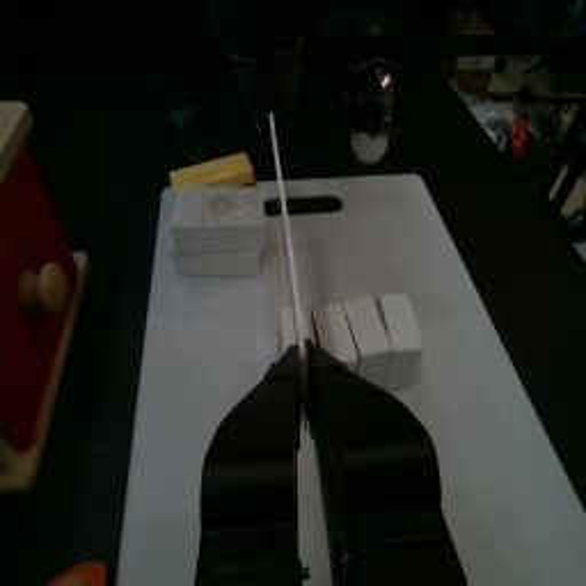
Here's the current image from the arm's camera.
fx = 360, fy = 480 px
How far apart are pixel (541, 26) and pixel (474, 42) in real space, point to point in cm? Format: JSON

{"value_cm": 8.6}

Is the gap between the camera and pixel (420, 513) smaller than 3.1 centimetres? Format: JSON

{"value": false}

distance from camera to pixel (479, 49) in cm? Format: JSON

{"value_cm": 46.3}

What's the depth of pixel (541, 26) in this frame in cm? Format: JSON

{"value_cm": 46.0}

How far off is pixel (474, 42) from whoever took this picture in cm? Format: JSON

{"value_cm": 46.2}

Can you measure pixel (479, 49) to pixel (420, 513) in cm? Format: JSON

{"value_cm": 52.4}

